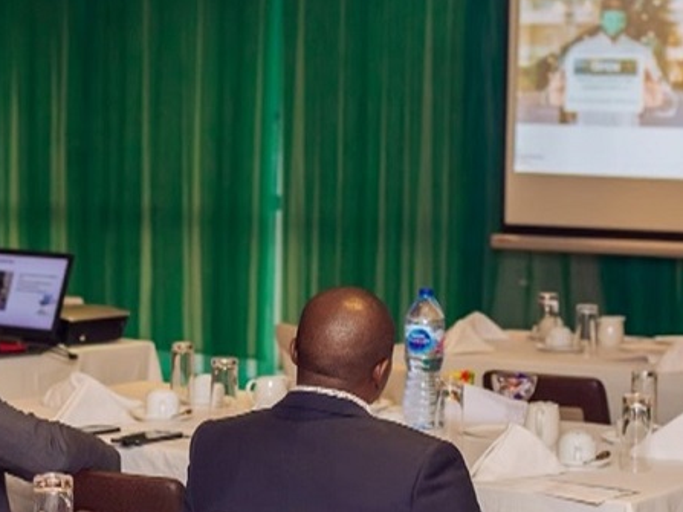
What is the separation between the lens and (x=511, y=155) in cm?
1083

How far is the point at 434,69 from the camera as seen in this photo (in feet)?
36.9

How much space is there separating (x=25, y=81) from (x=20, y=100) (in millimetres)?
113

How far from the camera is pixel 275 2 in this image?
11973 mm

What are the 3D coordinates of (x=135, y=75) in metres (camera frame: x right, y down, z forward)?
(-1.16, -1.01, 12.52)

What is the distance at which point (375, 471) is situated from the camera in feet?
13.5

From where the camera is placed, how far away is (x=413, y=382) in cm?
588

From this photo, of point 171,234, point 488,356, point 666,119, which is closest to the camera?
point 488,356

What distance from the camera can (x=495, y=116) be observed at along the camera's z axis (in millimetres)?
11075

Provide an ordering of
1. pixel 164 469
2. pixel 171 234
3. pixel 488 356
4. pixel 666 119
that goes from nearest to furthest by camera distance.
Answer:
pixel 164 469, pixel 488 356, pixel 666 119, pixel 171 234

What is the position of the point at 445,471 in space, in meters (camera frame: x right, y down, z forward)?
(0.19, 0.40, 4.09)

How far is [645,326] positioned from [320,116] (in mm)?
2210

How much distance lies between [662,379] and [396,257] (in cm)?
448

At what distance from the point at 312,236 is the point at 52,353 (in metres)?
4.15

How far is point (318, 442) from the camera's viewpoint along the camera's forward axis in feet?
13.8

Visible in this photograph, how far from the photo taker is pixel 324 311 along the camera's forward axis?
4.48 meters

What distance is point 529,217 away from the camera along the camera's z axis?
35.4 ft

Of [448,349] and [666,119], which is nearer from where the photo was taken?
[448,349]

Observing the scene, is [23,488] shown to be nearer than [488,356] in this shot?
Yes

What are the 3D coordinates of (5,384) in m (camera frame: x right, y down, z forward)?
(-1.15, 0.44, 7.58)

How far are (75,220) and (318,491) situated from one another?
28.9 feet

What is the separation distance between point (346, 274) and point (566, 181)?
154cm

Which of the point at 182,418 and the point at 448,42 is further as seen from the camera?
the point at 448,42
